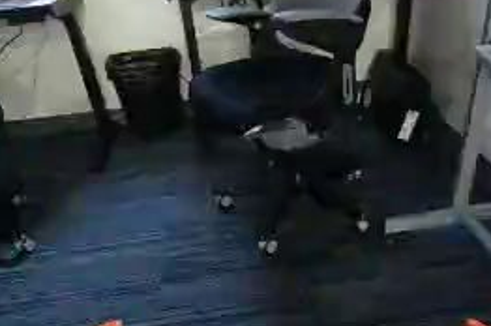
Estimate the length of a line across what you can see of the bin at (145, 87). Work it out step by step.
Actual size: about 43.6 cm
Edges: (142, 51), (151, 137)
Size in pixels = sqrt((151 - 142)^2 + (137 - 51)^2) = 86 px
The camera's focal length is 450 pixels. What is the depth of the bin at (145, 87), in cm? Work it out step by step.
Depth = focal length * actual size / size in pixels = 450 * 43.6 / 86 = 228.1 cm
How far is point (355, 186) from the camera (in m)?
1.947
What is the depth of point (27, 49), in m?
2.344
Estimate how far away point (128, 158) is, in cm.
227.4
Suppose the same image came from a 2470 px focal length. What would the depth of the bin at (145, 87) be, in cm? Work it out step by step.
Depth = focal length * actual size / size in pixels = 2470 * 43.6 / 86 = 1252.2 cm
